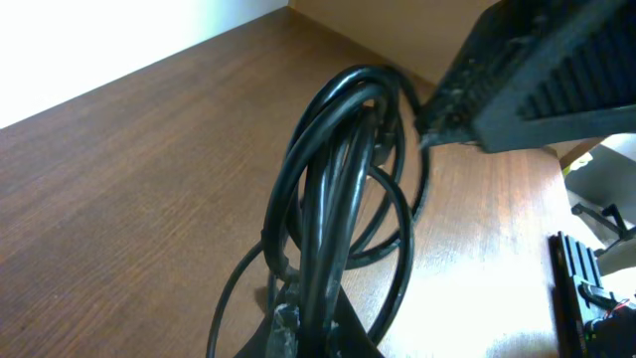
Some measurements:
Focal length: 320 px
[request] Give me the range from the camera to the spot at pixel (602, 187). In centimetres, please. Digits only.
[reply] 232.6
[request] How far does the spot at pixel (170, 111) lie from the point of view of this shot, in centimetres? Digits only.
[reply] 48.0
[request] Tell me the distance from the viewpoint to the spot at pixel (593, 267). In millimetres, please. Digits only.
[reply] 516
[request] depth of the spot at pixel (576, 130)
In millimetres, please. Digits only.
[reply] 108
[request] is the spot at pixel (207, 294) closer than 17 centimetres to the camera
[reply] no
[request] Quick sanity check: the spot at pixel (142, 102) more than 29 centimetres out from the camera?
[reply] yes
